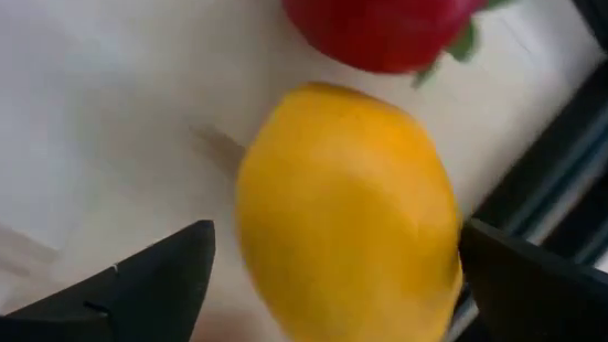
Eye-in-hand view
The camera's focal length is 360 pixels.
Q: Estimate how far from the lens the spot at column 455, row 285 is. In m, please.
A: 0.11 m
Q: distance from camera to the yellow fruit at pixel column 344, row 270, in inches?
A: 4 in
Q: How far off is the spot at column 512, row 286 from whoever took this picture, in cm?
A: 8 cm
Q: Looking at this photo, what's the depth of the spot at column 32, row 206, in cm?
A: 14 cm
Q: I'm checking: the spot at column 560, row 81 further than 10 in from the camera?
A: nope
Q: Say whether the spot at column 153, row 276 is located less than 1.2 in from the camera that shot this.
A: nope
